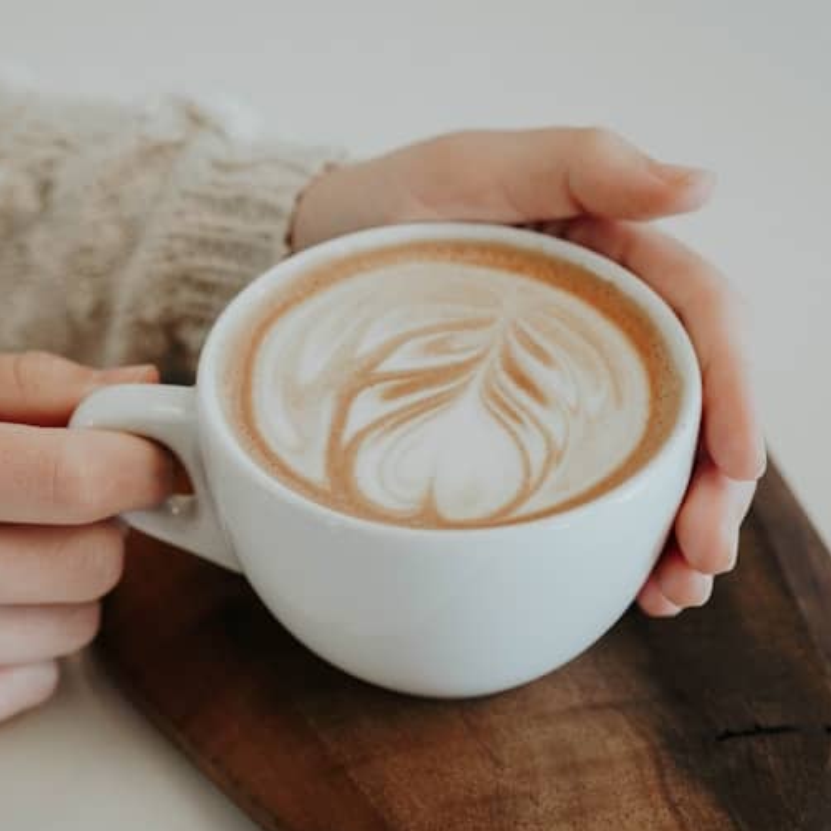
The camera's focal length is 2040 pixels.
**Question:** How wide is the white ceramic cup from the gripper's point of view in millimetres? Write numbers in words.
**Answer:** Ninety-six millimetres

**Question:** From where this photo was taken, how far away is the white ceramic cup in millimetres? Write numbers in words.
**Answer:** Four hundred six millimetres

